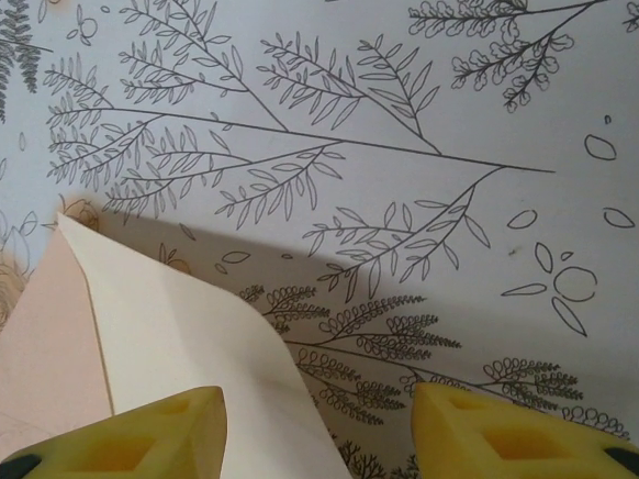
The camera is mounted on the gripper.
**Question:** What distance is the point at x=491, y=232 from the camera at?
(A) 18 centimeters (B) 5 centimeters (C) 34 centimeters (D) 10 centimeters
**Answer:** D

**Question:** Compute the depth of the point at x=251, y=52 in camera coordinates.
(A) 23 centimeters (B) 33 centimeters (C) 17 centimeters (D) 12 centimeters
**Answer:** D

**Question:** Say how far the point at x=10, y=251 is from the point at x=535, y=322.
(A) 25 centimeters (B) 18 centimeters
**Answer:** B

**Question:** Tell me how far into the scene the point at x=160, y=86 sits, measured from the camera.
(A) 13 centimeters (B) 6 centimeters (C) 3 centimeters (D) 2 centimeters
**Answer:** A

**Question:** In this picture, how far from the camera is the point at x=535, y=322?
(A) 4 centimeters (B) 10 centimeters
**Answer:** B

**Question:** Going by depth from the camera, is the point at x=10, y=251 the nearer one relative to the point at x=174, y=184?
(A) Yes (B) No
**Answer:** B

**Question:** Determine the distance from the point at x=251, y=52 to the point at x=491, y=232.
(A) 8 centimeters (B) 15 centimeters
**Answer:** A

